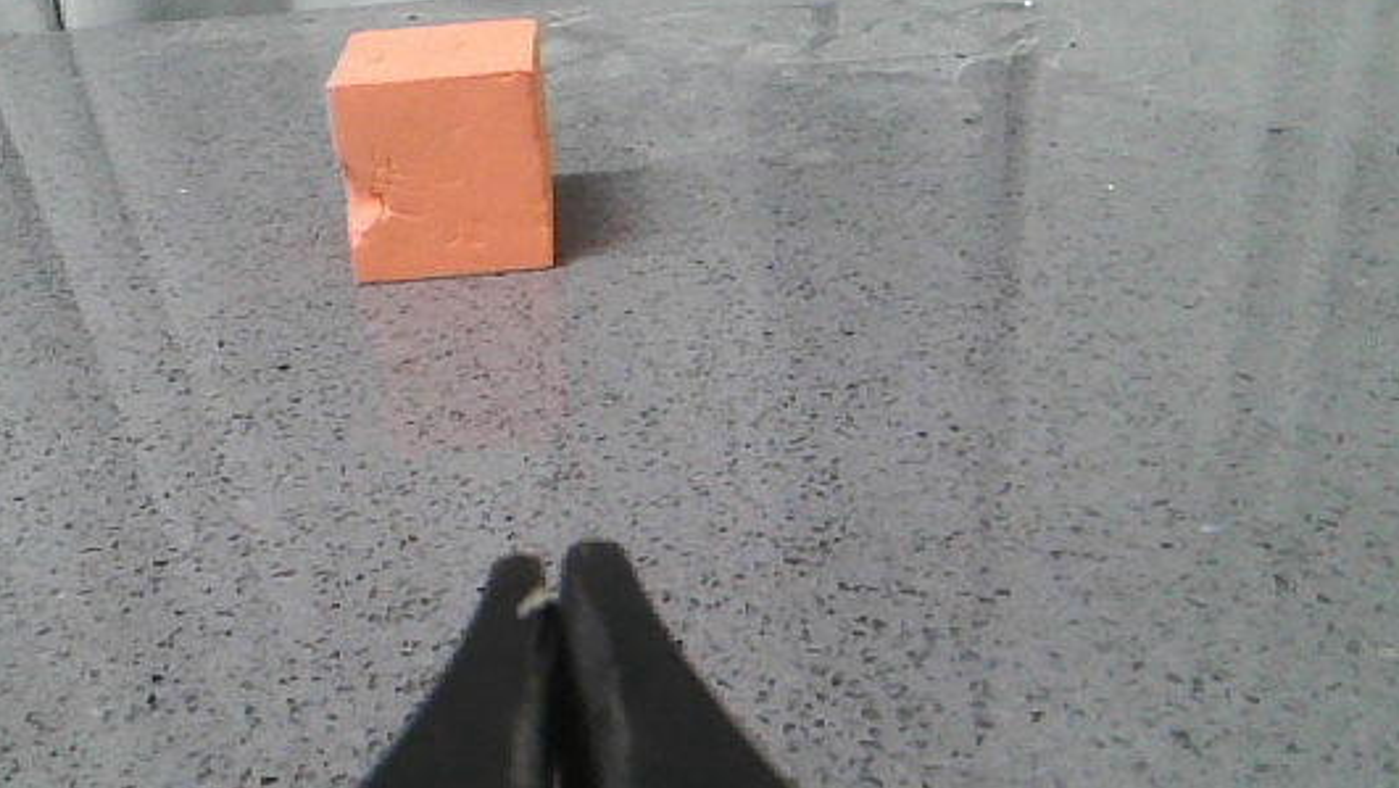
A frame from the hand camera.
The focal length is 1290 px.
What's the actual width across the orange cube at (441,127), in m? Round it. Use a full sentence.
The orange cube at (441,127) is approximately 0.06 m in width.
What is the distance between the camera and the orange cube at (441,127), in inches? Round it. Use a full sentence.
The depth of the orange cube at (441,127) is 14 in.
